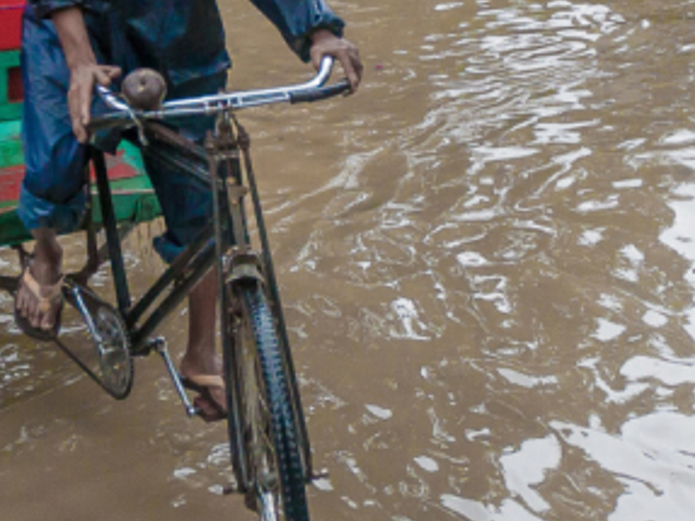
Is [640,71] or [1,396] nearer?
[1,396]

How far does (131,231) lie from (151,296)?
0.87 m

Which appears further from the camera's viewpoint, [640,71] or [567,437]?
[640,71]

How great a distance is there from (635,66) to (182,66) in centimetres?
341

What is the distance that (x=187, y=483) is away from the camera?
320cm

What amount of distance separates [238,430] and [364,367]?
1.00 metres

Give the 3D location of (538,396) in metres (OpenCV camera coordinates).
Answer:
(0.47, 0.33, 3.53)

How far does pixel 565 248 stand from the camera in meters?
4.34

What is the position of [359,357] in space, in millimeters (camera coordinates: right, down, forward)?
(30, 254, 3726)

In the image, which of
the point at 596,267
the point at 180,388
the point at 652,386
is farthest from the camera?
the point at 596,267

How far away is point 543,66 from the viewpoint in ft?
19.8

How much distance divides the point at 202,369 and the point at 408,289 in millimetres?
1037

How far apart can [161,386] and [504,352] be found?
0.91 meters

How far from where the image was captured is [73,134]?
9.28 feet

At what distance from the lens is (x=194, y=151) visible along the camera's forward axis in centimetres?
263

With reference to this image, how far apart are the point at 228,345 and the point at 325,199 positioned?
2.12 metres

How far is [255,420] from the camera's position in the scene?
2.60 m

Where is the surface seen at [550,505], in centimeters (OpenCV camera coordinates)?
(44, 53, 311)

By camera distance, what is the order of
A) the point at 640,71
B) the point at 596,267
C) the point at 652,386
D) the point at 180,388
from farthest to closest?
1. the point at 640,71
2. the point at 596,267
3. the point at 652,386
4. the point at 180,388

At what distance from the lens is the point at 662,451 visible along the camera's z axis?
130 inches

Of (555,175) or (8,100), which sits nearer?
(8,100)

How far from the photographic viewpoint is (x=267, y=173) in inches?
196

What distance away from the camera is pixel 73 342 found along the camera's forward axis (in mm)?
3391
